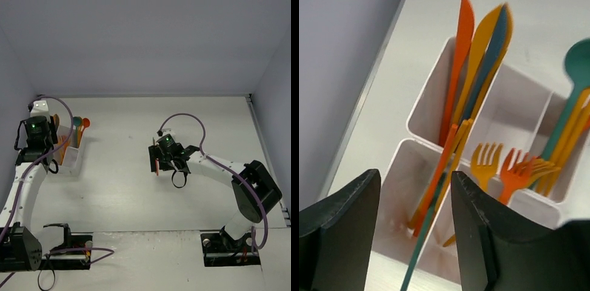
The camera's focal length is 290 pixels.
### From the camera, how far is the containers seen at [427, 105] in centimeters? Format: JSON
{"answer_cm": 25.9}

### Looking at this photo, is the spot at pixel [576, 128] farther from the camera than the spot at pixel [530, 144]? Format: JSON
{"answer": false}

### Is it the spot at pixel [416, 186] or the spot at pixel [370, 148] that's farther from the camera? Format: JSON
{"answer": "spot at pixel [370, 148]"}

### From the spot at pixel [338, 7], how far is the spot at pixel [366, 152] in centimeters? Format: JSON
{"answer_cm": 18.5}

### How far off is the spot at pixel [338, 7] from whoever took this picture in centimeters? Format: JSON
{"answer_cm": 34.7}

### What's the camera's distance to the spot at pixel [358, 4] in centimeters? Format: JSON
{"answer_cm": 38.2}

